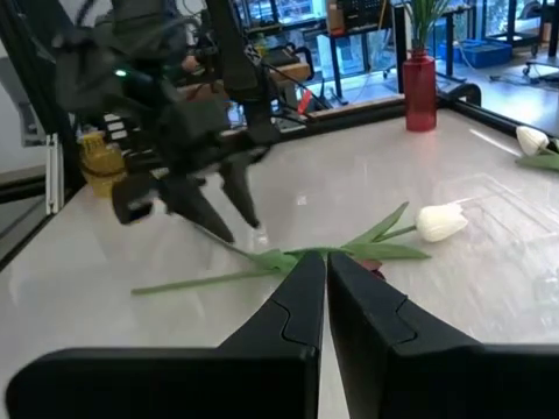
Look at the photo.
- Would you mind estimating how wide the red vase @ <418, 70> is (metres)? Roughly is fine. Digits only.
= 0.05
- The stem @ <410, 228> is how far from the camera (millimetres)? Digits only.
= 385
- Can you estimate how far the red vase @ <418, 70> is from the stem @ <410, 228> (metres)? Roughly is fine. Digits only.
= 0.34
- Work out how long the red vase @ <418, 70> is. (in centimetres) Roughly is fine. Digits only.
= 13
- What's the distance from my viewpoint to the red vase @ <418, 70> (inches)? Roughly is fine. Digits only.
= 24
